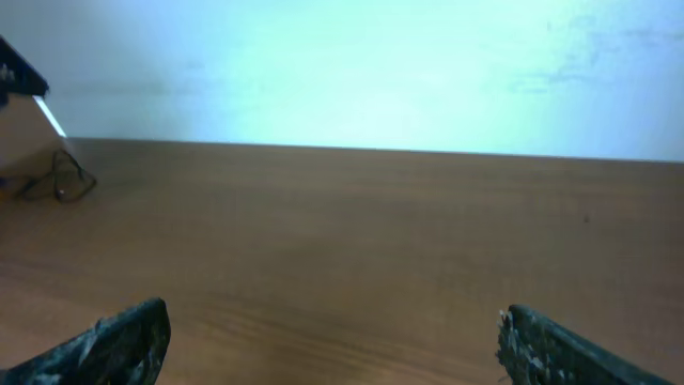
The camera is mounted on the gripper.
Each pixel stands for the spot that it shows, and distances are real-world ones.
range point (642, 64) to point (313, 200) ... 19.9 in
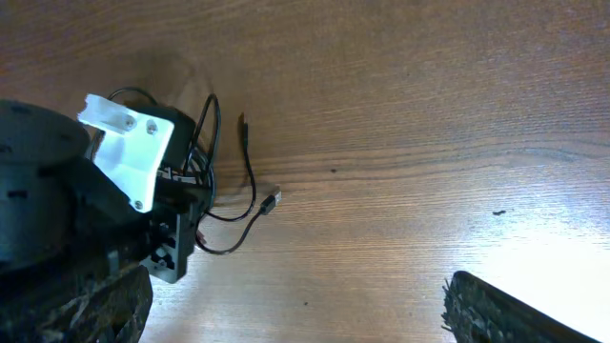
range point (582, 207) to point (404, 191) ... 5.6 in
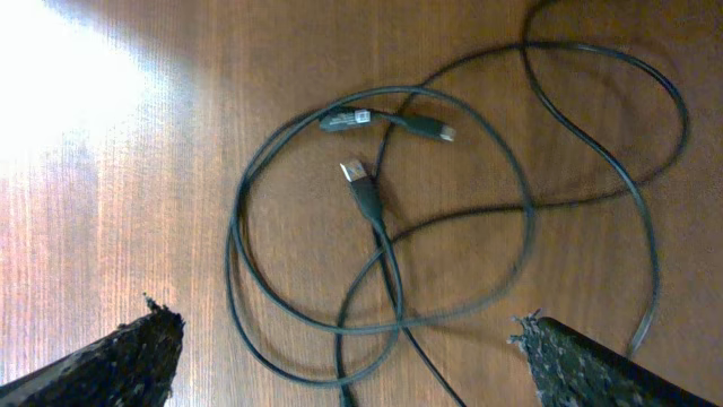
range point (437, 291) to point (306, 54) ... 7.1 in
